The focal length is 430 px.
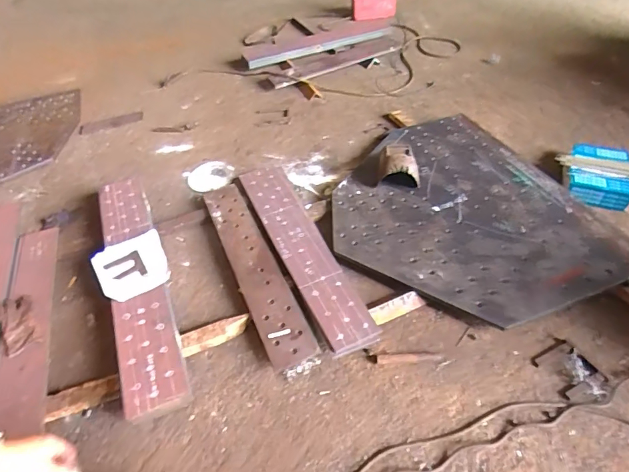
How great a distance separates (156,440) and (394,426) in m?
0.754

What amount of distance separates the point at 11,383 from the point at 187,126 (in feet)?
5.214

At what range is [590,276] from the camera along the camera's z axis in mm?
1556

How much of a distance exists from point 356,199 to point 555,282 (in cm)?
85.4

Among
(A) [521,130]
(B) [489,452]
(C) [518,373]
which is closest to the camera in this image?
(B) [489,452]

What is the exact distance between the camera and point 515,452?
49.94 inches

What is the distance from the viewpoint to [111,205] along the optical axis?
196.1 cm

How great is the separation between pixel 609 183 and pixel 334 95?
1533 millimetres

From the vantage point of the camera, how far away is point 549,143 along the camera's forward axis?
2.191 metres

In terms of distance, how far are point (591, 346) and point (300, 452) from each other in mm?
1011

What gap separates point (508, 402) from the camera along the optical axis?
4.503 feet

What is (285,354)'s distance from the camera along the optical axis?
1.505 m

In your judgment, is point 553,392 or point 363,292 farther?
point 363,292

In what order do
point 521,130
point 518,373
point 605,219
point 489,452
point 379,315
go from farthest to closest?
point 521,130 > point 605,219 > point 379,315 > point 518,373 > point 489,452

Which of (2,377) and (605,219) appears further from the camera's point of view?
(605,219)

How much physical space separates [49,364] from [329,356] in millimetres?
1031

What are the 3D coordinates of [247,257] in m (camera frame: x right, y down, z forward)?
(-0.284, 0.090, 1.834)

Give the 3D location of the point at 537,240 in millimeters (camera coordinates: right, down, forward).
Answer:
(879, 15, 1699)

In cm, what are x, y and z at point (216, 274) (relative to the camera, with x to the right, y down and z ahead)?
(-42.0, 16.2, 184.8)

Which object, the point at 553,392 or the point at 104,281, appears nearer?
the point at 553,392

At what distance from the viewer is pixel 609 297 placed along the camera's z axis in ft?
4.934

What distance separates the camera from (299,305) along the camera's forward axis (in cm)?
158.8

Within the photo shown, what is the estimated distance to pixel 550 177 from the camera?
1.965m
